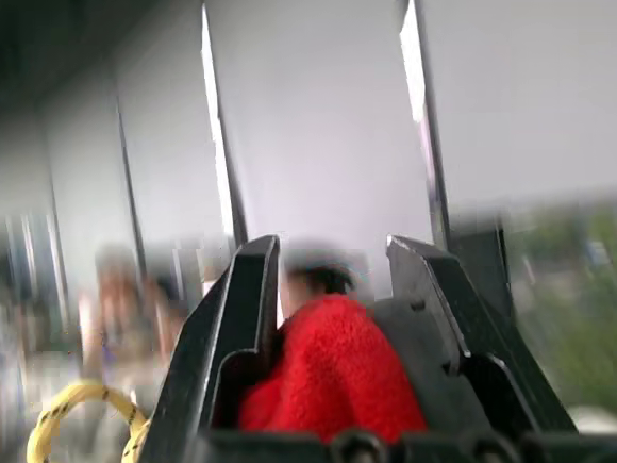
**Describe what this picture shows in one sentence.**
A black gripper holds a fuzzy red item, with a yellow loop at the lower left and a blurred background of people, pale window blinds and greenery.

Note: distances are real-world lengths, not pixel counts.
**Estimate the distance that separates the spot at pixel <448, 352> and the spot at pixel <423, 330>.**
A straight line from the spot at pixel <448, 352> to the spot at pixel <423, 330> would be 0.7cm long.

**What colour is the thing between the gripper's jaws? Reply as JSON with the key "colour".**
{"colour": "red"}

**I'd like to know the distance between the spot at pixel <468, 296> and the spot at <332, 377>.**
A straight line from the spot at pixel <468, 296> to the spot at <332, 377> would be 2.9cm long.

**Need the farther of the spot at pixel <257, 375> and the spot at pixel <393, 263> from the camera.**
Of the spot at pixel <257, 375> and the spot at pixel <393, 263>, the camera is farther from the spot at pixel <393, 263>.

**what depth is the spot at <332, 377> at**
The estimated depth of the spot at <332, 377> from the camera is 6.7cm.

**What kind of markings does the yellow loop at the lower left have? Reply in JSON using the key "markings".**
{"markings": "dark flecks"}

